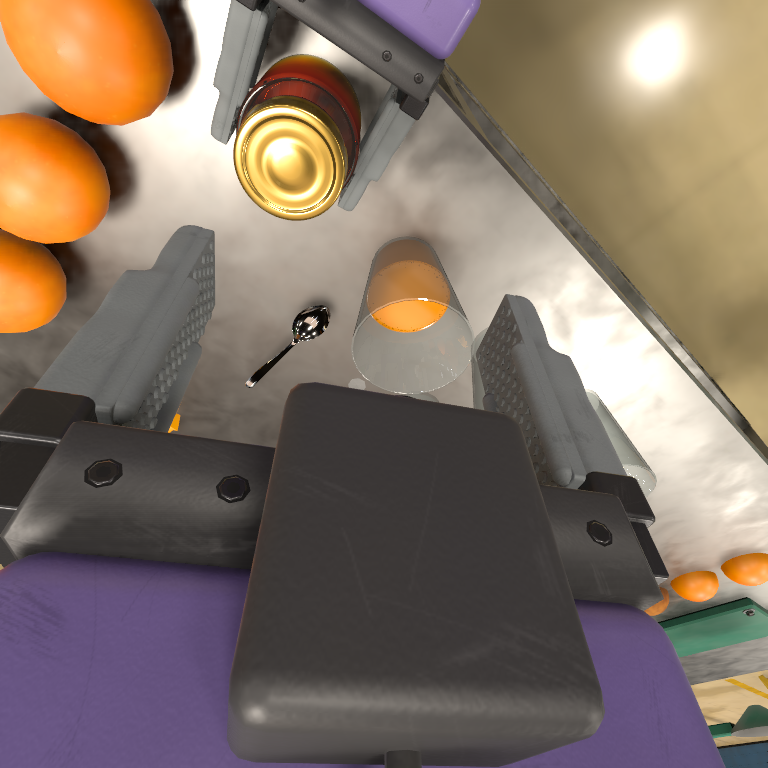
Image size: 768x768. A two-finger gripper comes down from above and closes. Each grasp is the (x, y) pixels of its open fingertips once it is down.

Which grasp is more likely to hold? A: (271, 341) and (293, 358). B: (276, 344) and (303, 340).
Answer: A

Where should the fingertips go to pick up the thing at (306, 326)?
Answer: [[277, 334], [301, 349]]

